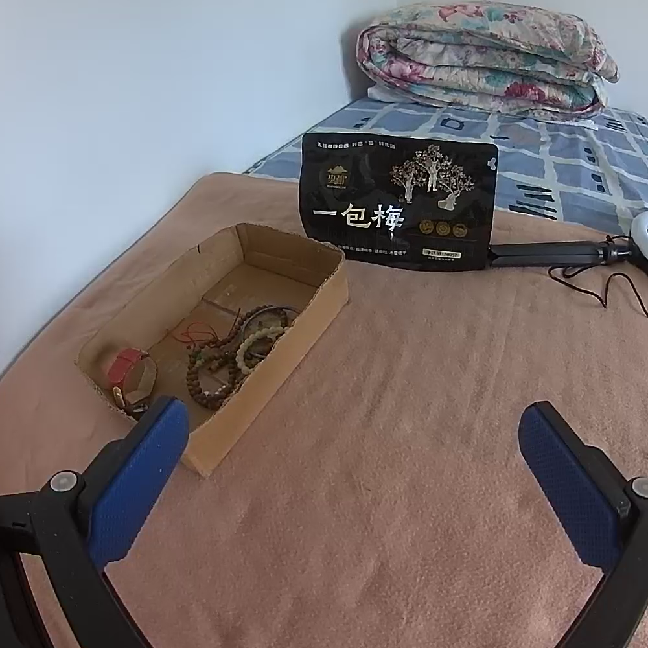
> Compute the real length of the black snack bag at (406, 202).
23.2 cm
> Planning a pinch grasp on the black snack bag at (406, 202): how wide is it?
15.6 cm
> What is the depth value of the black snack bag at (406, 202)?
46.3 cm
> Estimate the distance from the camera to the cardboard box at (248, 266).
49.3 cm
